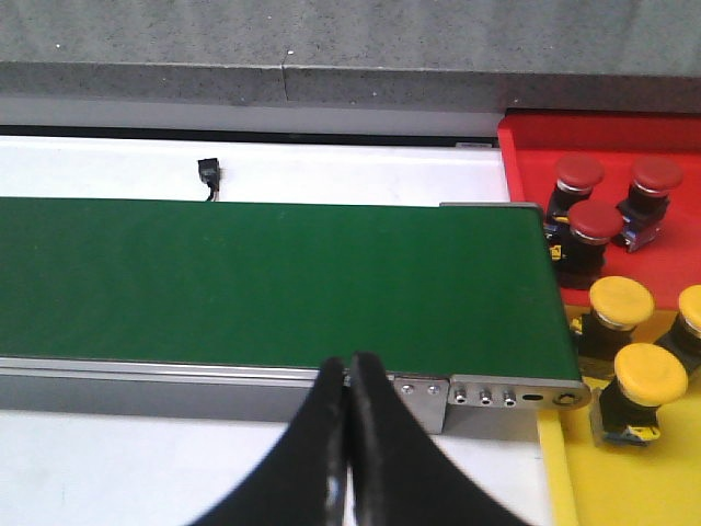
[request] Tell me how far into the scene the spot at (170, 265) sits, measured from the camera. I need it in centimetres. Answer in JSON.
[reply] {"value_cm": 38.6}
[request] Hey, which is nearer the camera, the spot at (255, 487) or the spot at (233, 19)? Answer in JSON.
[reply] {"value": "spot at (255, 487)"}
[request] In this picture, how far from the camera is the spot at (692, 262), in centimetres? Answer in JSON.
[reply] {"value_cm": 45.7}
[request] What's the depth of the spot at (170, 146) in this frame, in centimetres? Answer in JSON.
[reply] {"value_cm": 61.0}
